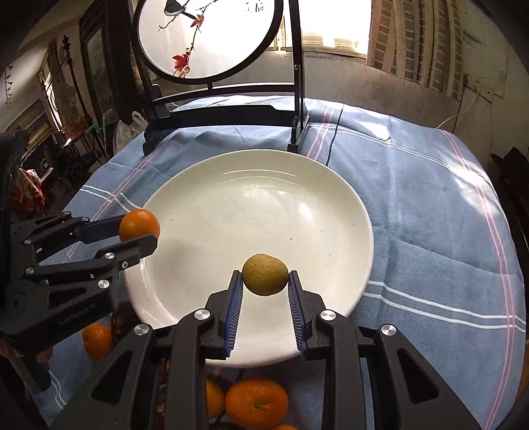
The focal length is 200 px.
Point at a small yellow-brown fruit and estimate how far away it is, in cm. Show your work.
Pixel: (265, 273)
Endpoints: (243, 266), (286, 284)
Span in the image = sqrt((286 - 243)^2 + (284 - 266)^2) = 47 px
Actual span: about 2.6 cm
Distance = focal length * actual span / span in the image = 200 * 2.6 / 47 = 11.1 cm
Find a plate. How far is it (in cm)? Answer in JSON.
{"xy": [251, 198], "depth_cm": 24.9}
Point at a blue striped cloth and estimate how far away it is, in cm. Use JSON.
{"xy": [429, 215], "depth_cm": 21.3}
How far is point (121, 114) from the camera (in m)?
1.027
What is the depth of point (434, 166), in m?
0.276
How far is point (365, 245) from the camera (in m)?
0.165
